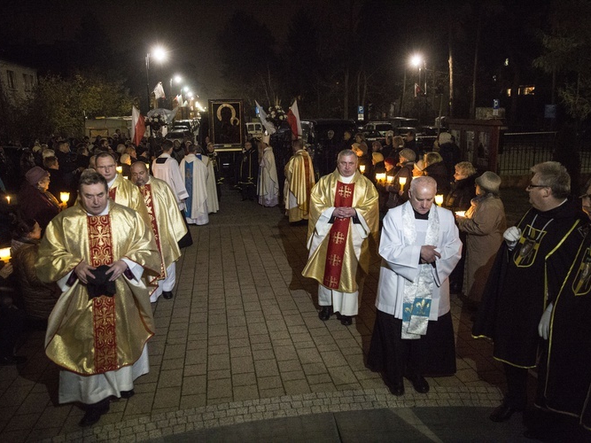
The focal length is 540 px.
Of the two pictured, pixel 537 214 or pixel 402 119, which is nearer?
pixel 537 214

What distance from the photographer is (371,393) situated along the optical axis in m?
4.98

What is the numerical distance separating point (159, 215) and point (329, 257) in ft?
7.81

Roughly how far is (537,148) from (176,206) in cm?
1627

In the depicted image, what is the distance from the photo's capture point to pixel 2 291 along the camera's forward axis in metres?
5.60

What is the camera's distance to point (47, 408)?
193 inches

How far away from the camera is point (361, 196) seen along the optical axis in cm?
668

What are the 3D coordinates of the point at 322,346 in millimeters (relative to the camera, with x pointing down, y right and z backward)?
(1397, 307, -6034)

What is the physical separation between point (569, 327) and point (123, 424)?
3619 mm

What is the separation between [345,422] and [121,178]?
4013mm

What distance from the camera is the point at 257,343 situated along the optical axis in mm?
6167

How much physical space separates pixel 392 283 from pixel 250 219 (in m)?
8.86

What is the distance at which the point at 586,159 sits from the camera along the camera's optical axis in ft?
62.8

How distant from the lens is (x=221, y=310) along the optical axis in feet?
23.7

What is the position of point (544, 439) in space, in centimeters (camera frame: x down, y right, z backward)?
(171, 195, -419)

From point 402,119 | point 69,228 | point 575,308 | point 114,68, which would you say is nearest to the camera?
point 575,308

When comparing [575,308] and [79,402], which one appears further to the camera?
[79,402]

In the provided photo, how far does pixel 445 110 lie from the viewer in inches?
1795

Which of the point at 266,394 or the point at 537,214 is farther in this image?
the point at 266,394

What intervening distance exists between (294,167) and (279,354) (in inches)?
252

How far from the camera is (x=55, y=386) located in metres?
5.28

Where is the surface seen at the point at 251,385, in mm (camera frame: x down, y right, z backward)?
(1573, -423, -5198)

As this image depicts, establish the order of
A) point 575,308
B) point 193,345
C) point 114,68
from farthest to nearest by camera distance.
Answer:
point 114,68 > point 193,345 > point 575,308
